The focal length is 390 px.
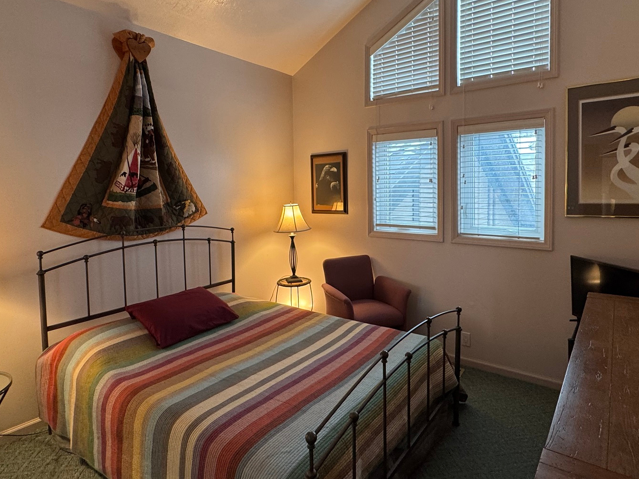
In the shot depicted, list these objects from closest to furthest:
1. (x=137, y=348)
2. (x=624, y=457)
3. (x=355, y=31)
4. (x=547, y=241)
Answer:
(x=624, y=457), (x=137, y=348), (x=547, y=241), (x=355, y=31)

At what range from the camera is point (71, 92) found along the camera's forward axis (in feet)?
8.58

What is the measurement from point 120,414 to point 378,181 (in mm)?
2764

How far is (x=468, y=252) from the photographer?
3.30 m

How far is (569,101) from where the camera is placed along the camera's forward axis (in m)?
2.68

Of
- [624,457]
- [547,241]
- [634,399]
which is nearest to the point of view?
[624,457]

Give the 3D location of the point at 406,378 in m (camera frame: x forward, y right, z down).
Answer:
(2.13, 0.47, 0.73)

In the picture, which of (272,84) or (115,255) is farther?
(272,84)

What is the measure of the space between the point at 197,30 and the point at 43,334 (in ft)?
8.22

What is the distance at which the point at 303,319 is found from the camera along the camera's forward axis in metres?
2.90

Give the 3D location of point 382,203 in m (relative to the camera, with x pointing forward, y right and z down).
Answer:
(3.80, 0.63, -0.37)

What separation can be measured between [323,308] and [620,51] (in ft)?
11.1

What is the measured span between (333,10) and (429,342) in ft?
10.1

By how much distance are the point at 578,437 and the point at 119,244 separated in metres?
2.93

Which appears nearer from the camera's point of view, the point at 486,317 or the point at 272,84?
the point at 486,317

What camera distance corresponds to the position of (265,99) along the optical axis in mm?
3971

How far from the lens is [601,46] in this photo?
253 centimetres

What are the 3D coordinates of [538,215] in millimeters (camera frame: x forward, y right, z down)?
(2962, 1719, -197)

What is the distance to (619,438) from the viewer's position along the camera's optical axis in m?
1.11

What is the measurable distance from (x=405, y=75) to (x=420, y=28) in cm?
42

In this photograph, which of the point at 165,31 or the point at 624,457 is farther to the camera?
the point at 165,31

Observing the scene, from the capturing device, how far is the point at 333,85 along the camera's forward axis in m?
3.92

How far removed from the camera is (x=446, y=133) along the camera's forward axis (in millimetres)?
3285
